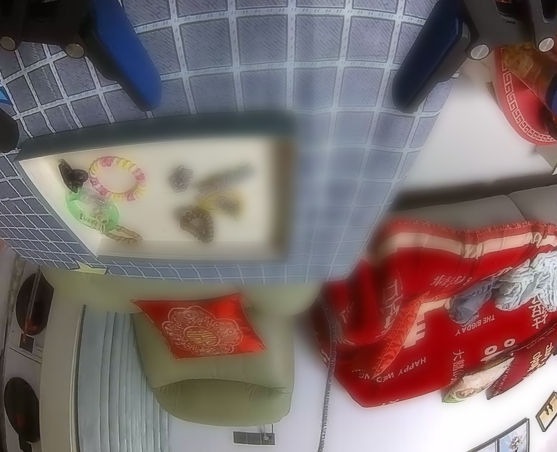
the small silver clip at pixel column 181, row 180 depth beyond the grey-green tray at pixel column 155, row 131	6.7 cm
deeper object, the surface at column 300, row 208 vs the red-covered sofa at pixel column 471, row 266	the red-covered sofa at pixel column 471, row 266
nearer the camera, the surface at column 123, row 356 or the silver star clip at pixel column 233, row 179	the silver star clip at pixel column 233, row 179
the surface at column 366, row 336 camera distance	83.6 cm
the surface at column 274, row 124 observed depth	19.5 cm
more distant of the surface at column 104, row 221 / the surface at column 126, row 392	the surface at column 126, row 392
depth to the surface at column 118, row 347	111.7 cm
